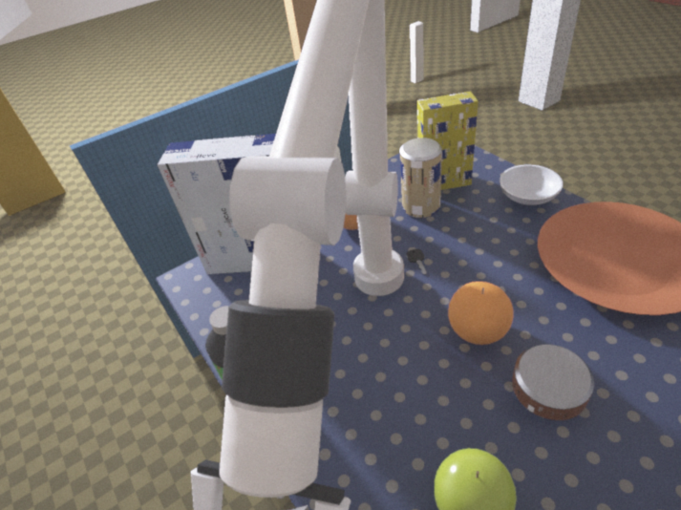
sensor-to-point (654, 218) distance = 28 inches.
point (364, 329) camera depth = 26 inches.
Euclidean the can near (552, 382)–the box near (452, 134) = 17 inches.
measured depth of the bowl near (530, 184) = 33 inches.
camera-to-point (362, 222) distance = 25 inches.
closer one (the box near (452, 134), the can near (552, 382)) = The can.
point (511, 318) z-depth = 23 inches.
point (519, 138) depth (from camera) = 81 inches.
